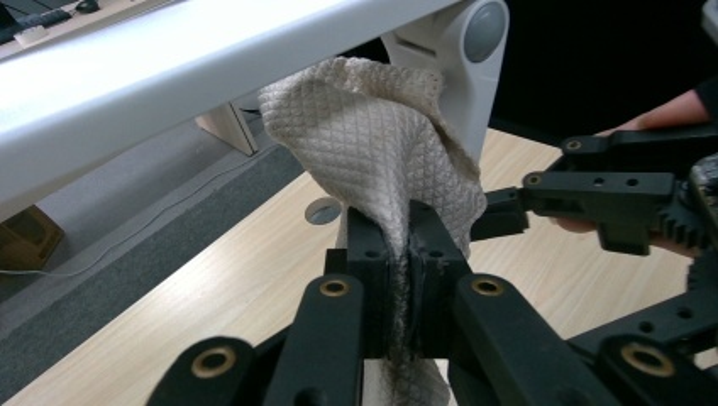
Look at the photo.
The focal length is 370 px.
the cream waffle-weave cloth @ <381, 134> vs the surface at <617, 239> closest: the cream waffle-weave cloth @ <381, 134>
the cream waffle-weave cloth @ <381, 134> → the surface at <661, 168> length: 123 millimetres
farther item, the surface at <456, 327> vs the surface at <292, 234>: the surface at <292, 234>
